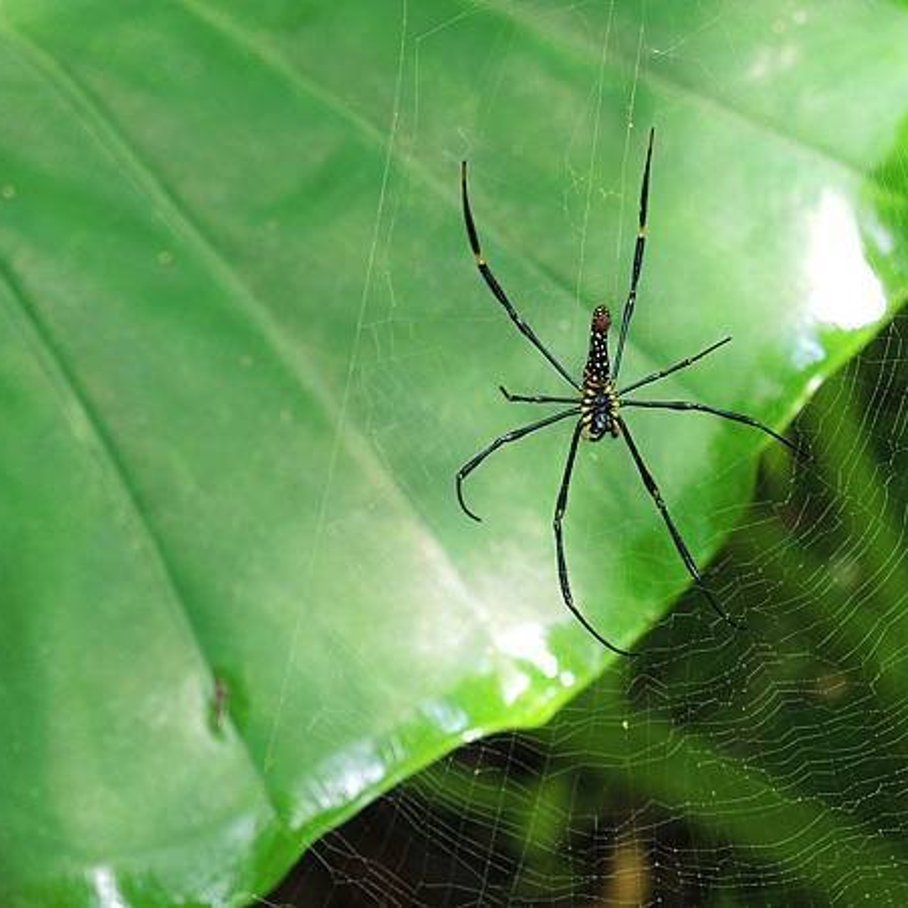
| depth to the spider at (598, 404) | 56.7 centimeters |
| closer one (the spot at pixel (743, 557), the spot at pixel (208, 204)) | The spot at pixel (208, 204) |
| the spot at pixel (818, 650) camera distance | 67.7 centimeters |
